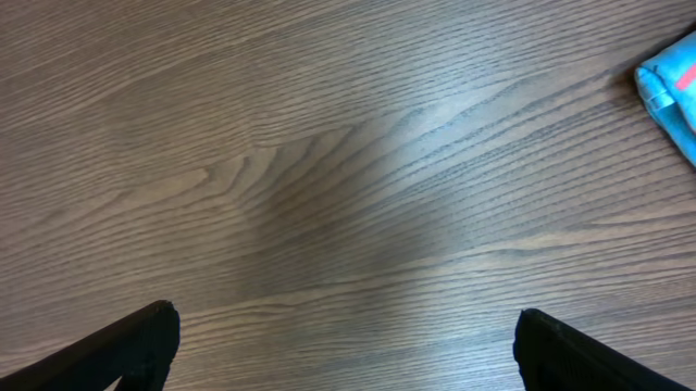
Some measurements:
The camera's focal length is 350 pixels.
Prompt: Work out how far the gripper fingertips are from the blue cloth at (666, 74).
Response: The blue cloth at (666, 74) is 0.271 metres away.

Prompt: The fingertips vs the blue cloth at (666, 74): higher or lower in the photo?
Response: In the photo, the fingertips appear lower than the blue cloth at (666, 74).

